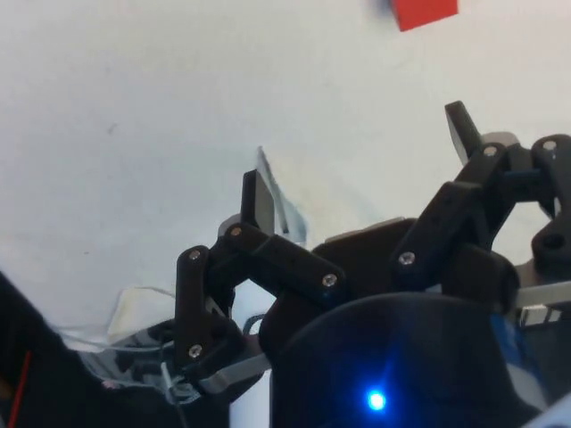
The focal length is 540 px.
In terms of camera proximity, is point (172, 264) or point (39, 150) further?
point (172, 264)

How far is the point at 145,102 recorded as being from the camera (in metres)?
0.546

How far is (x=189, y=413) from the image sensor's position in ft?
3.279

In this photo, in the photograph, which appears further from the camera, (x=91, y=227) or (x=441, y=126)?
(x=91, y=227)

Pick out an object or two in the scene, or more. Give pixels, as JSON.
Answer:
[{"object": "cube", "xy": [426, 11]}]

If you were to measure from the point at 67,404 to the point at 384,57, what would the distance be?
90.2 centimetres

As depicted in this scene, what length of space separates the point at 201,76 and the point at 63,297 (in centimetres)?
42.8

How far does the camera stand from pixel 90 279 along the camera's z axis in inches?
29.74

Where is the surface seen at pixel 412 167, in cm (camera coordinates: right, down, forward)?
(14.7, -6.6, 63.9)

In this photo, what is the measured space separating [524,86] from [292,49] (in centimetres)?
24.7

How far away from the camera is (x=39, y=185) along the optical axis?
620 millimetres

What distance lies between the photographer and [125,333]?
2.802 feet

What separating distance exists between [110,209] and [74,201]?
1.60 inches

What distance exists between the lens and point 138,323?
834mm

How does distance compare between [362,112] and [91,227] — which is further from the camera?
[91,227]

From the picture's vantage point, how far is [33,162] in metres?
0.594

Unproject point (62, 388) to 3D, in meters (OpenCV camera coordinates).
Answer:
(-0.442, 0.324, 1.075)

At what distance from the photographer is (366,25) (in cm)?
50.1
